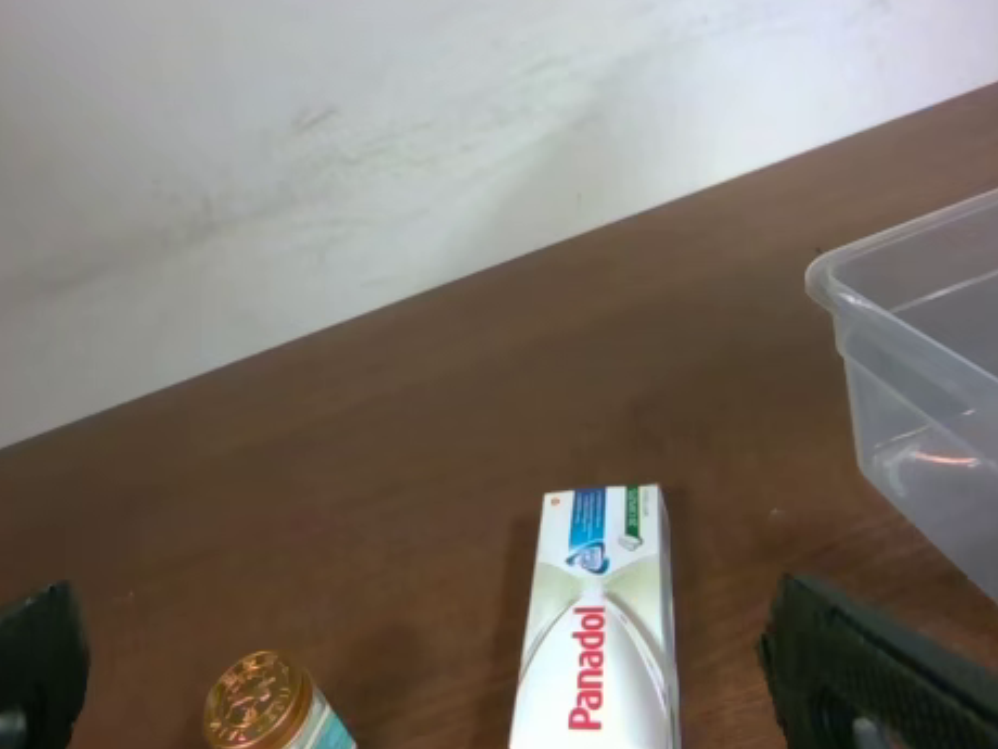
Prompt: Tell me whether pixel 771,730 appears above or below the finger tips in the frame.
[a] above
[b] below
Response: [b]

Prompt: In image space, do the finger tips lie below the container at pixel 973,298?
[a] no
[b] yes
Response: [b]

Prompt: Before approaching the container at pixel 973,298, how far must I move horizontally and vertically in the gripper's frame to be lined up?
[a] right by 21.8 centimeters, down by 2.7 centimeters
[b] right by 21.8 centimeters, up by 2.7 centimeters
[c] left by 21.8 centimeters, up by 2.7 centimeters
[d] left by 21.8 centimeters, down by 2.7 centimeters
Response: [a]

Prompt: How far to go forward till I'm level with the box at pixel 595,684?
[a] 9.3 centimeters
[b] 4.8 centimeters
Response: [a]

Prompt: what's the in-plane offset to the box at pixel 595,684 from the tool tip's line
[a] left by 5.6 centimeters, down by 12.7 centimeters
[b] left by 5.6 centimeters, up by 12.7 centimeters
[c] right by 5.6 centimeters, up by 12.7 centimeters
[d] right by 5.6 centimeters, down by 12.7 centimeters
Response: [d]

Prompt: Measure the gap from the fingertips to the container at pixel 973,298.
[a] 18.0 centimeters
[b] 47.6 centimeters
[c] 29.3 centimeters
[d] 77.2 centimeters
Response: [c]

